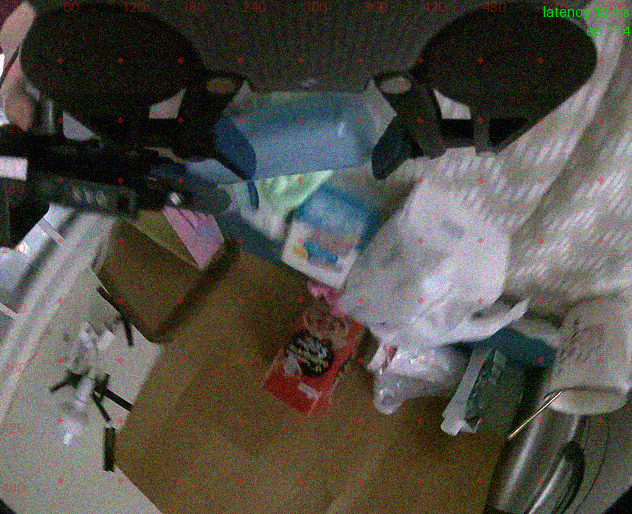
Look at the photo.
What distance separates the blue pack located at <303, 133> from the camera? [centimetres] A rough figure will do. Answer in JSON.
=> {"estimate_cm": 14}
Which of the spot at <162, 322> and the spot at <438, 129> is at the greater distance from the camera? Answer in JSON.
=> {"estimate": "spot at <162, 322>"}
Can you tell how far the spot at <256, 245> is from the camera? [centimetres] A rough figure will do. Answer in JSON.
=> {"estimate_cm": 50}
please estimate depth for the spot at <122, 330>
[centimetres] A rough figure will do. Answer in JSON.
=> {"estimate_cm": 55}
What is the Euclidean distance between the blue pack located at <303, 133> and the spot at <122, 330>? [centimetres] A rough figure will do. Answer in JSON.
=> {"estimate_cm": 64}
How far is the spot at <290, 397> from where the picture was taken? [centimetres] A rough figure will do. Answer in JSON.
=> {"estimate_cm": 35}
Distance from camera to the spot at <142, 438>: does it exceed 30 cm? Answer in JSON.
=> {"estimate": true}
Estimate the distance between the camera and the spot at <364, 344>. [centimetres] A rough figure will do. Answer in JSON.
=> {"estimate_cm": 44}
